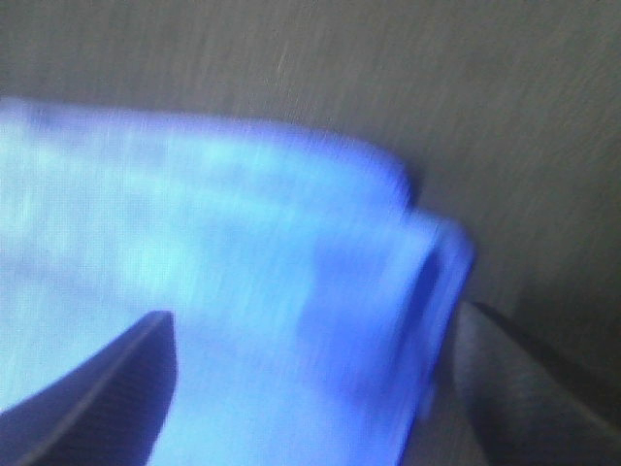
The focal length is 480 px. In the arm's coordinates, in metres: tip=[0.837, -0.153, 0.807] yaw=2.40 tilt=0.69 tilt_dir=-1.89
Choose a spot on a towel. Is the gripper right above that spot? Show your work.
Towel: pixel (309, 288)
Spot straight below the gripper: (347, 342)
Offset right in the image ≈ -0.013 m
Offset up in the image ≈ 0.018 m
Image right, in the arm's axes = (cos(yaw), sin(yaw)) = (cos(2.40), sin(2.40)) = (-0.737, 0.675)
Image up, in the arm's axes = (-sin(yaw), cos(yaw)) = (-0.675, -0.737)
Move = offset right × image right + offset up × image up = -0.013 × (-0.737, 0.675) + 0.018 × (-0.675, -0.737) = (-0.003, -0.022) m
New position = tip + move = (0.837, -0.153) + (-0.003, -0.022) = (0.834, -0.175) m
Distance to move = √((-0.003)² + (-0.022)²) = 0.022 m
Lined up (within 0.02 m)? 0.022 ≥ 0.02, so no
